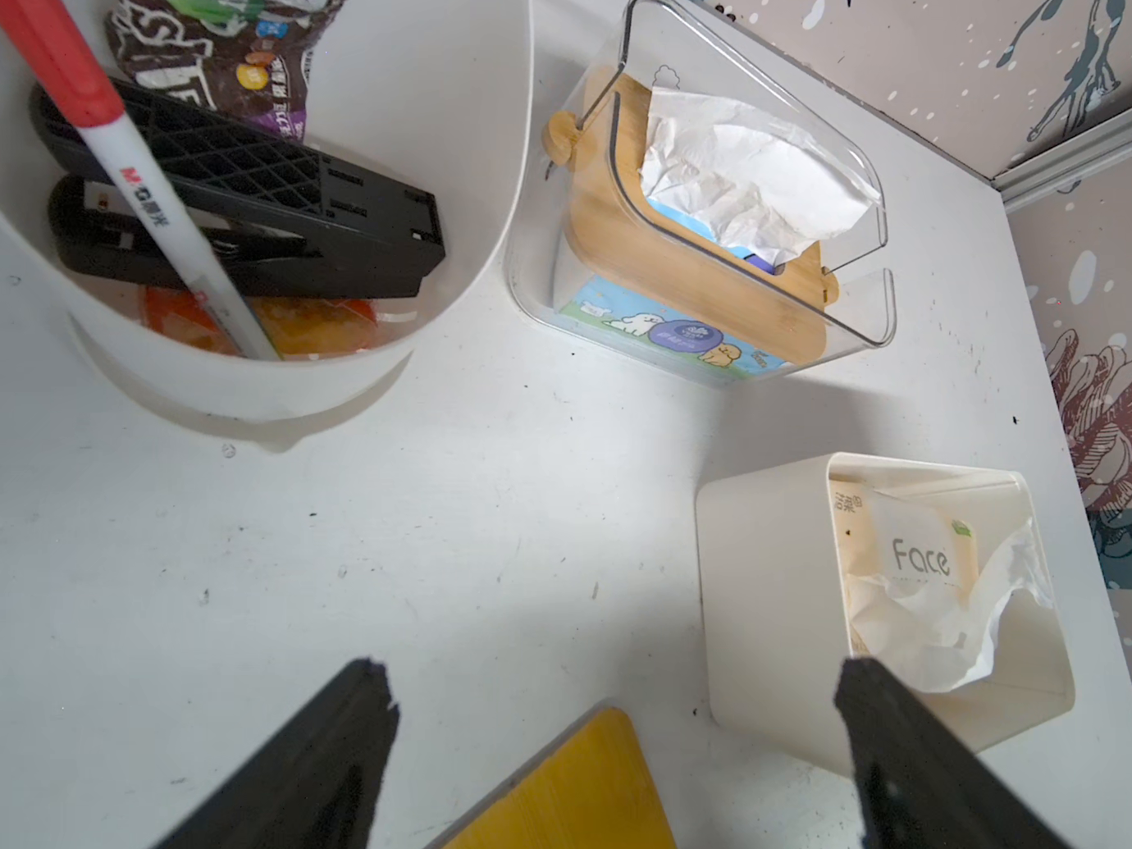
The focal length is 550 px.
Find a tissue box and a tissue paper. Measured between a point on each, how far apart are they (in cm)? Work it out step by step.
Tissue box: pixel (778, 634), depth ≈ 25.8 cm
Tissue paper: pixel (739, 169), depth ≈ 26.0 cm
Gap across the image ≈ 20.5 cm
Depth gap = 26.0 - 25.8 = 0.2 cm
Straight-line distance = sqrt(gap across the image^2 + depth gap^2) = sqrt(20.5^2 + 0.2^2) = 20.5 cm
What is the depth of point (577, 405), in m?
0.297
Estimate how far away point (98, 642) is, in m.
0.176
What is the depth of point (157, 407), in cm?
19.8
